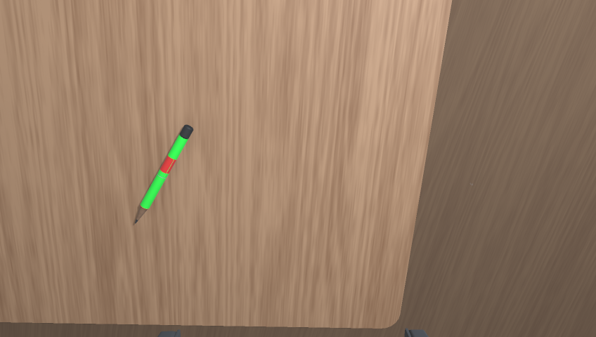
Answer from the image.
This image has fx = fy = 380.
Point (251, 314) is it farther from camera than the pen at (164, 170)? Yes.
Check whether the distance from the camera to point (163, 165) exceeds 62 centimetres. No.
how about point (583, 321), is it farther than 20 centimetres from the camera Yes.
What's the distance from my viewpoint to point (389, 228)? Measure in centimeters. 36.4 centimetres.
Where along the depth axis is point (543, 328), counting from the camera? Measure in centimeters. 41.0 centimetres.
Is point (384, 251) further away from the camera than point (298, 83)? Yes.
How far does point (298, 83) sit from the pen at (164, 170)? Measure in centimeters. 13.8 centimetres.
